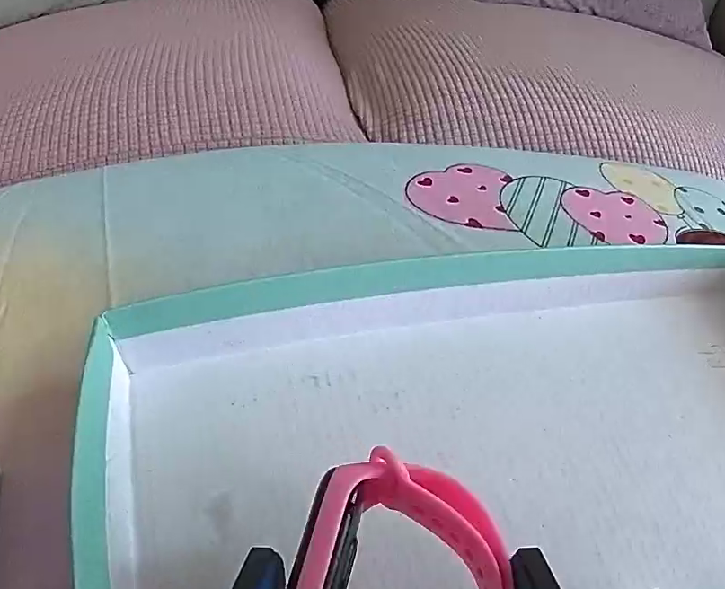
**Question:** Can you tell how far the surface at (356,249) is from the camera, in millimetres? Just the number.
**Answer:** 238

**Question:** Of the surface at (615,537) and the surface at (101,4), which has the smaller depth?
**Answer:** surface at (615,537)

**Question:** From the camera, how far is the surface at (52,345), in millimetres? Just the number.
**Answer:** 192

**Question:** Which one's further back, the surface at (472,245) or the surface at (250,161)?
**Answer:** surface at (250,161)

**Question:** Roughly how far is the surface at (356,249) from the surface at (101,4) in the actual scene, in millimetres? Just the number.
**Answer:** 590

**Question:** What distance separates the surface at (3,448) from the camera, in millimetres? Just the number.
**Answer:** 161

